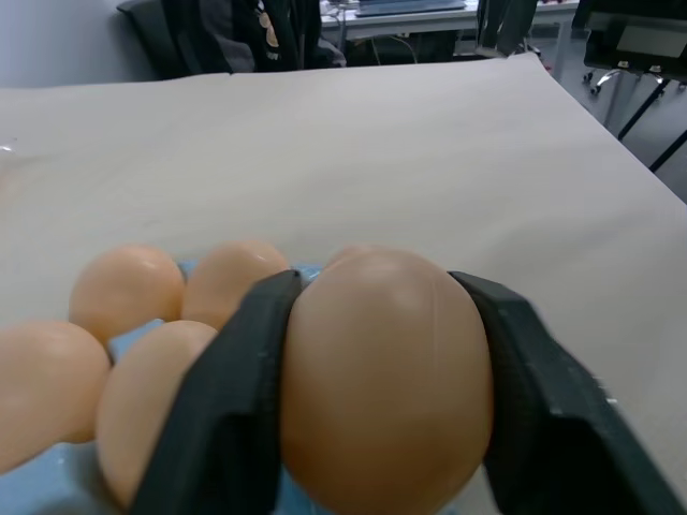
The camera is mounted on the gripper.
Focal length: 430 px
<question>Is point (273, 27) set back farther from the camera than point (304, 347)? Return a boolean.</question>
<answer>True</answer>
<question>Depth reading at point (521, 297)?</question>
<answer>8.0 centimetres.</answer>
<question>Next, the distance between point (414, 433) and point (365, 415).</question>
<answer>0.8 centimetres.</answer>
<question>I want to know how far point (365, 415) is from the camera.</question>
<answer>6.5 centimetres.</answer>
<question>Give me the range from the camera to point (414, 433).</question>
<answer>6.4 centimetres.</answer>
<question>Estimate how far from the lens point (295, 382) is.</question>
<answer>6.9 centimetres.</answer>
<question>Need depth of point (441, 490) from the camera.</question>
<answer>6.7 centimetres.</answer>
